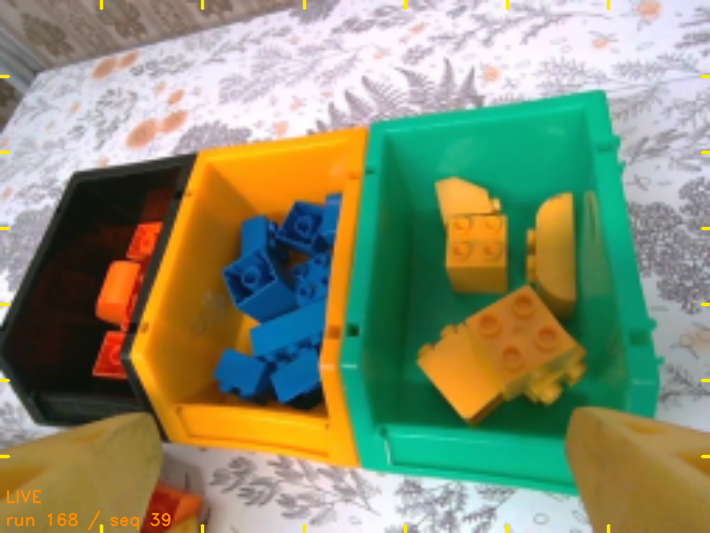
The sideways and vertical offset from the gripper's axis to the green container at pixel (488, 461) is 56 mm to the right and 85 mm down.
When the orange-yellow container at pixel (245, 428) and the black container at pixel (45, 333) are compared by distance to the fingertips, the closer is the orange-yellow container.
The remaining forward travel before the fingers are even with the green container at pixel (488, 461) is 64 mm.
